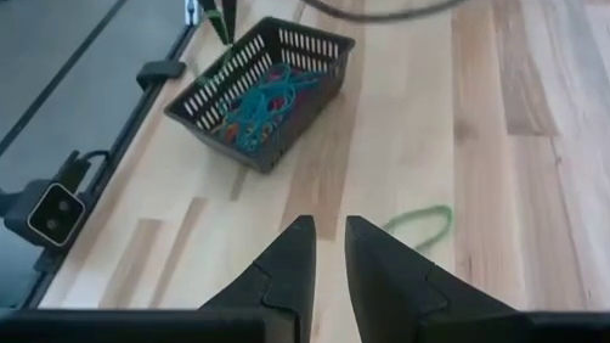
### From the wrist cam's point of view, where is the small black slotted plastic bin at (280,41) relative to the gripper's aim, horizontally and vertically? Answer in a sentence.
The lateral and vertical move bringing the gripper in line with the small black slotted plastic bin at (280,41) is 26 mm left and 28 mm up.

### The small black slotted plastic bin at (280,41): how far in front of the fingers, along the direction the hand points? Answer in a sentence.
The approach-axis offset between the TCP and the small black slotted plastic bin at (280,41) is 338 mm.

